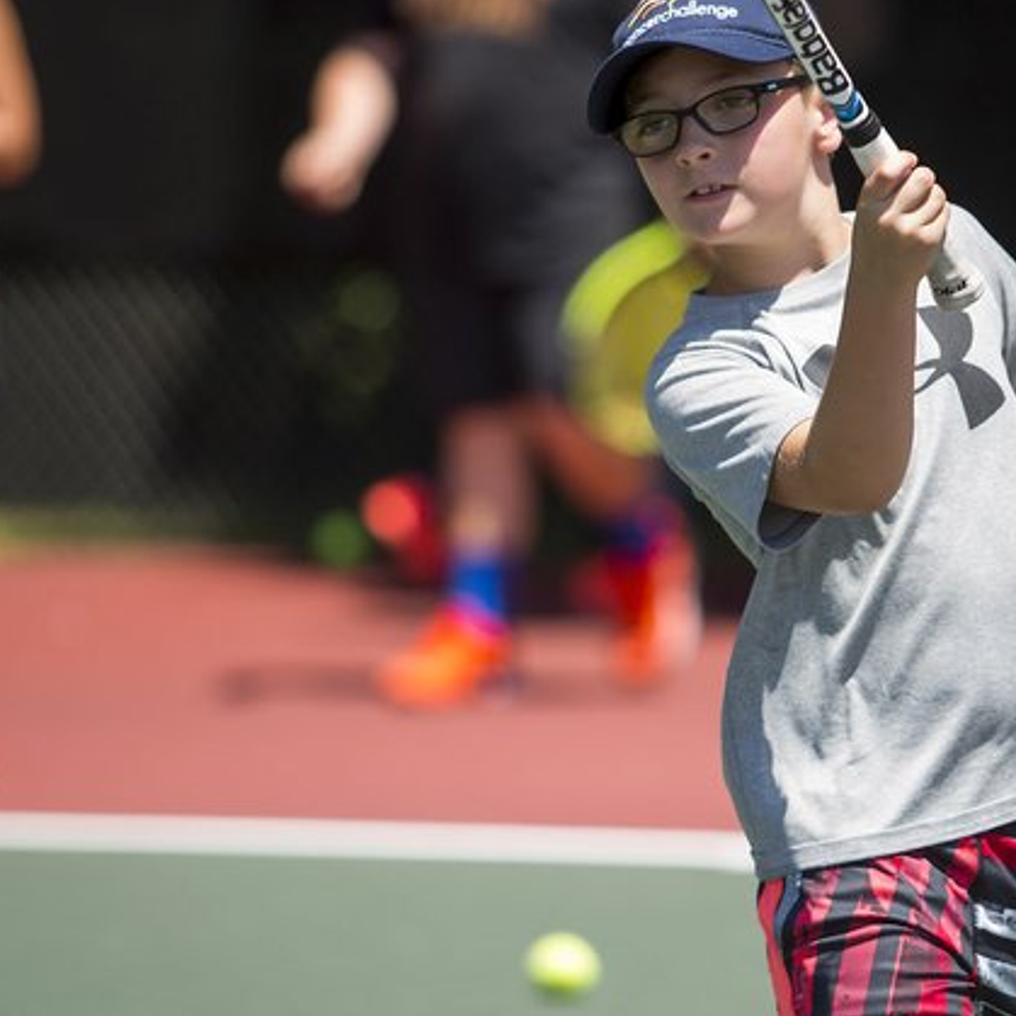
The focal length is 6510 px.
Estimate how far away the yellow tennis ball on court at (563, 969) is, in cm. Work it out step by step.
Opposite edges: (523, 965), (602, 965)
Actual size ≈ 11.4 cm
Apparent size = 602 - 523 = 79 px
Depth = focal length × actual size / apparent size = 6510 × 11.4 / 79 = 939.4 cm
